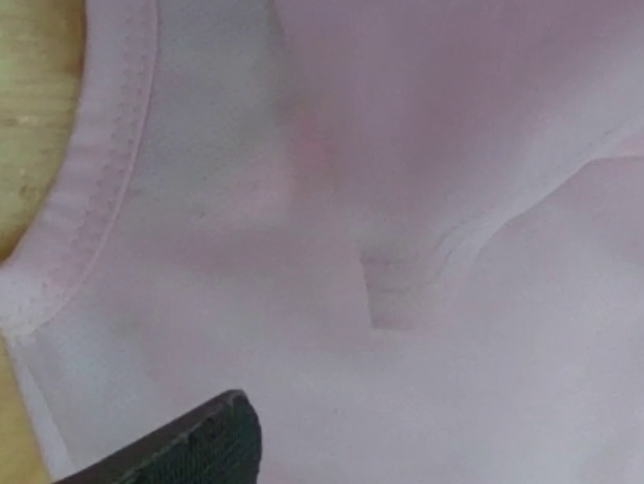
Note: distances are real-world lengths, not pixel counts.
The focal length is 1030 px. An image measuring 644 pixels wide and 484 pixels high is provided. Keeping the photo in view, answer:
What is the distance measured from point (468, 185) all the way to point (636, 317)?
6.2cm

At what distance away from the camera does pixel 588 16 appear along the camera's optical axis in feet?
0.79

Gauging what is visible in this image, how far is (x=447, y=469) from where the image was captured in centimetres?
27.2

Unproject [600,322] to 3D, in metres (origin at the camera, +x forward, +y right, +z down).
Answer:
(0.265, 0.074, 0.021)

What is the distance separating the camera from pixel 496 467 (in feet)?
0.90

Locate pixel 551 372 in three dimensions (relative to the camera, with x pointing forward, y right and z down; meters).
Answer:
(0.268, 0.062, 0.035)

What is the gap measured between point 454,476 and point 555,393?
1.39 inches

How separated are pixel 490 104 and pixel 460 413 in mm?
82

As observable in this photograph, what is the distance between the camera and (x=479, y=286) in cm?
25.7

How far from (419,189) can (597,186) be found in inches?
1.83

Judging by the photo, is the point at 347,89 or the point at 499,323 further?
the point at 499,323

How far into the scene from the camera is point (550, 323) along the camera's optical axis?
26.3cm

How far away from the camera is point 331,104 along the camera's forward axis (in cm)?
23.8

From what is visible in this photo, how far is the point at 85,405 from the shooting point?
252 mm

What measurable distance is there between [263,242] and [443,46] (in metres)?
0.06

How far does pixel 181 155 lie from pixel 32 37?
0.04m

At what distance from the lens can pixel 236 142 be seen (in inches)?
9.37

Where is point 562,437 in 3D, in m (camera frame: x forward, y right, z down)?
(0.274, 0.066, 0.054)

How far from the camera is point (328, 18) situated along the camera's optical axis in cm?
23.2
